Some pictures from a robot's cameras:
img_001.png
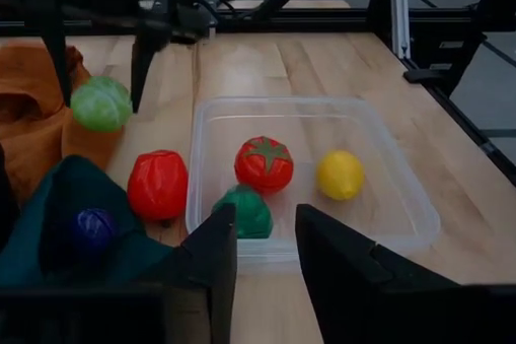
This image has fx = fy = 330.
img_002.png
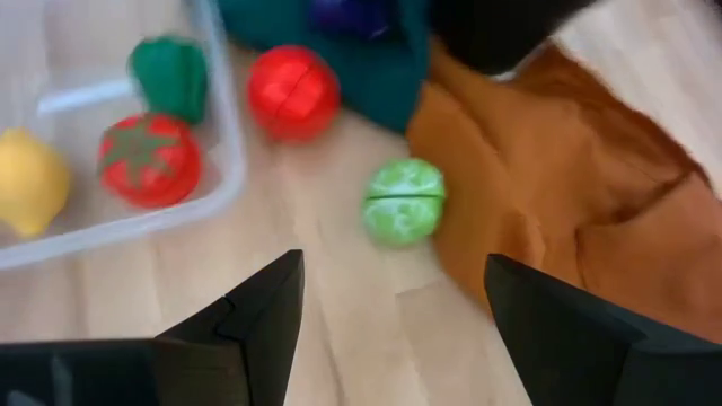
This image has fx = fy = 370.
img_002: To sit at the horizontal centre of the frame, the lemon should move right.
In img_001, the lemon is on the right.
